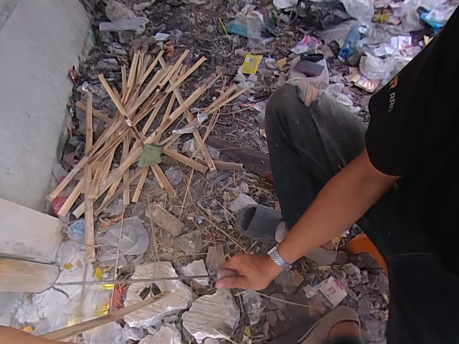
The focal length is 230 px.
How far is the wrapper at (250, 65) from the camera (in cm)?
129.6
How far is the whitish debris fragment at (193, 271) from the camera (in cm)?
77.3
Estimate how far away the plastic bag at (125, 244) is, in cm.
88.7
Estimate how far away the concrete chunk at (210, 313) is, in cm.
68.7
